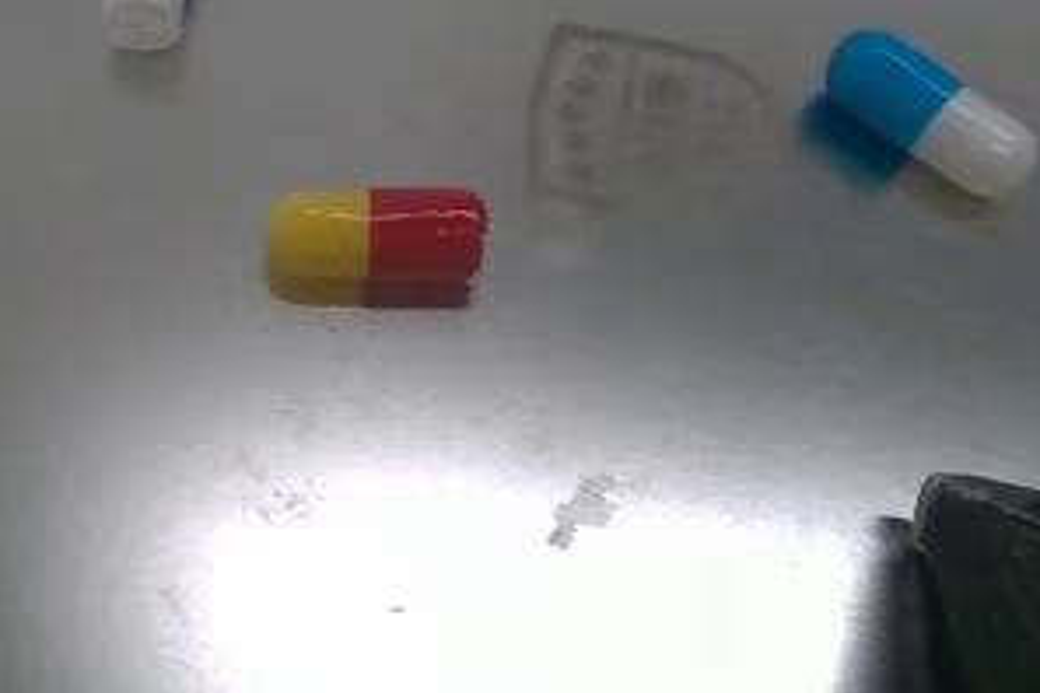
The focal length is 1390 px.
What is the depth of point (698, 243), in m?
0.115
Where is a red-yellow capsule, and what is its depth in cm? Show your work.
Location: (400, 232)
Edges: (267, 234), (484, 234)
Size in pixels = 484 − 267 = 217 px
Physical size ≈ 1.7 cm
Distance = focal length × physical size / size in pixels = 1390 × 1.7 / 217 = 10.9 cm
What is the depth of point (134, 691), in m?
0.097
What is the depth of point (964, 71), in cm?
12.5
